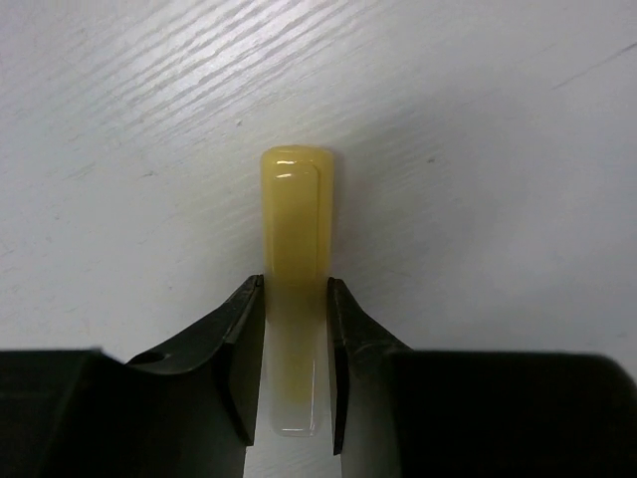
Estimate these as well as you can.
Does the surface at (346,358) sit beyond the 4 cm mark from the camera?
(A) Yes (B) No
(A) Yes
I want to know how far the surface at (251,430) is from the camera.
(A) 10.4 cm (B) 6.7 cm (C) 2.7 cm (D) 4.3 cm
(A) 10.4 cm
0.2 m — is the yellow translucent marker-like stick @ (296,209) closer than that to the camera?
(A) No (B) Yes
(B) Yes
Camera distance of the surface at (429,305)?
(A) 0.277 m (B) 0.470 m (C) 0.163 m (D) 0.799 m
(C) 0.163 m
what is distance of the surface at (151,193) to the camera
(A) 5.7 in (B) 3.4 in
(A) 5.7 in
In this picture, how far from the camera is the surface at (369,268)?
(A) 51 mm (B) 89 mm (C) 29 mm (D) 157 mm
(D) 157 mm
